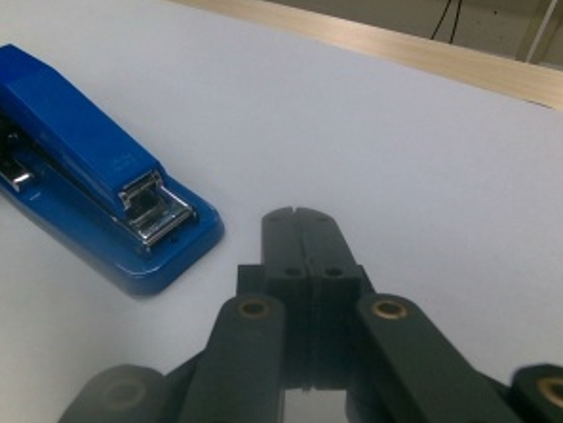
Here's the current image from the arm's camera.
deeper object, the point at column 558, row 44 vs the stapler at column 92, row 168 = point at column 558, row 44
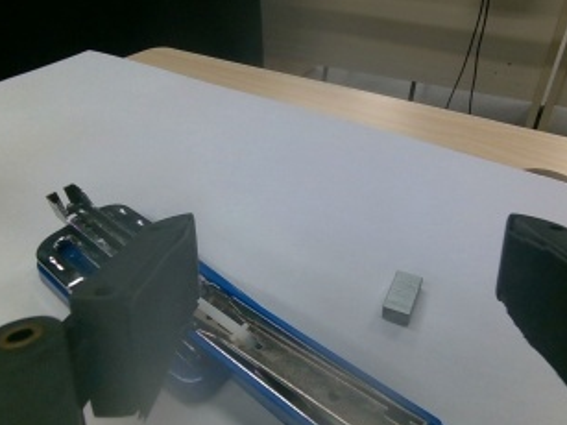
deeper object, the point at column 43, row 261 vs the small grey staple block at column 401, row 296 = point at column 43, row 261
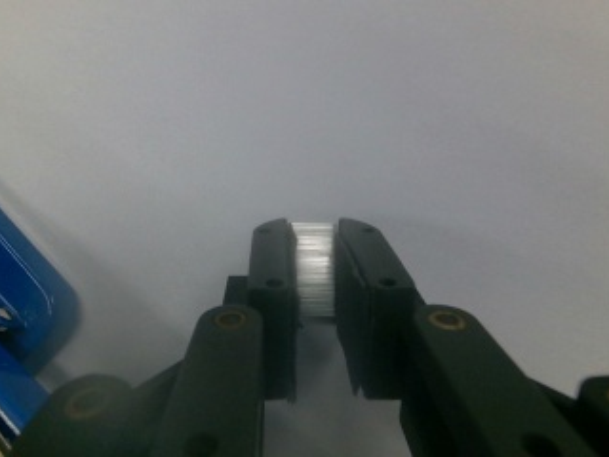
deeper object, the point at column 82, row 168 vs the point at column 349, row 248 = point at column 82, row 168
